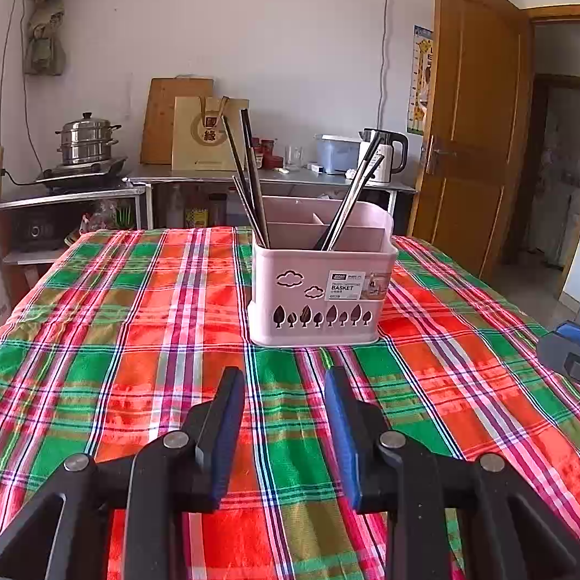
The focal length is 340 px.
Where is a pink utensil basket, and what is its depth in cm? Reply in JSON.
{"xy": [311, 297], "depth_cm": 34.1}
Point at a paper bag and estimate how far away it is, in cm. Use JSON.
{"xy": [201, 147], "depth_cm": 128.6}
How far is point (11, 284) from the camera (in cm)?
116.8
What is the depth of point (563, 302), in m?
2.20
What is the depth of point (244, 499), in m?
0.20
